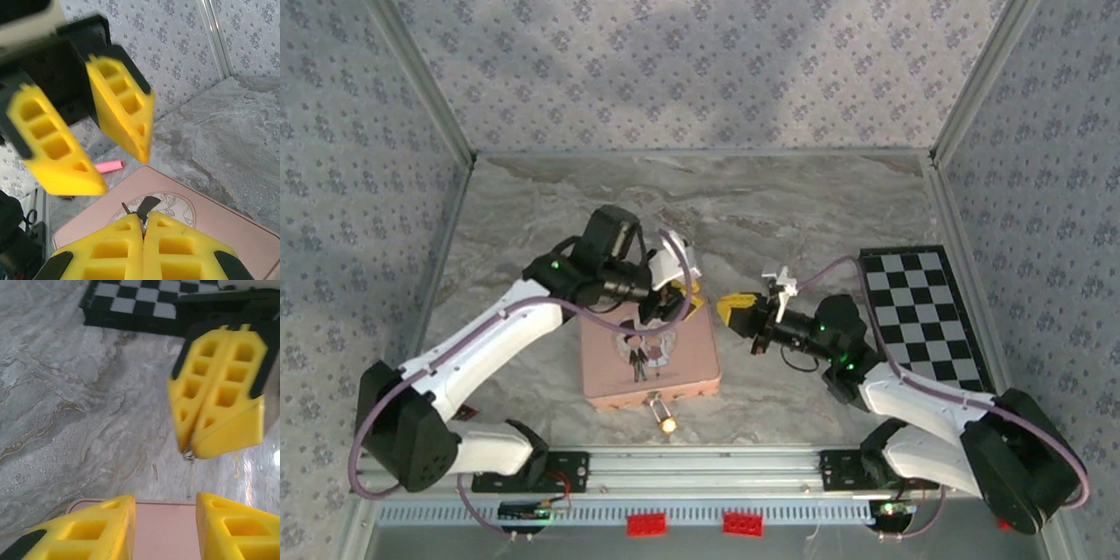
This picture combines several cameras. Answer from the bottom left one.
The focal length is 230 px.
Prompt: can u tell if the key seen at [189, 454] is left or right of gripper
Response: It's right for the key seen at [189, 454].

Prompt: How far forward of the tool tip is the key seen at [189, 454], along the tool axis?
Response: Still 3.5 centimeters.

